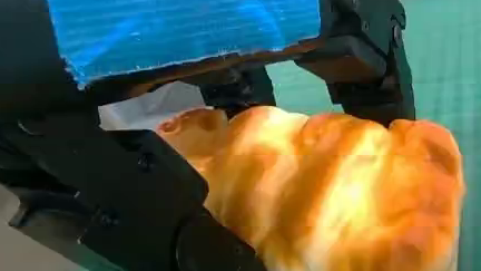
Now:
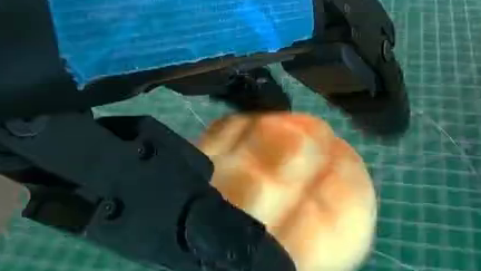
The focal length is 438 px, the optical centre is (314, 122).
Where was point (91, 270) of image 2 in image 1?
out of view
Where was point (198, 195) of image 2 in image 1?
on the gripper
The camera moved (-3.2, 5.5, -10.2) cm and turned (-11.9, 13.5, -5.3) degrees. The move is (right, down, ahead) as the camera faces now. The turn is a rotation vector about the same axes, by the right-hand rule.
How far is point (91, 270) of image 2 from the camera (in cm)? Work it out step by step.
In image 1: out of view, so can't triangulate
Depth ≈ 17.7 cm
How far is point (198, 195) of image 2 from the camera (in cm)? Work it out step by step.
In image 1: it moves with the camera, so can't triangulate
Depth ≈ 9.2 cm
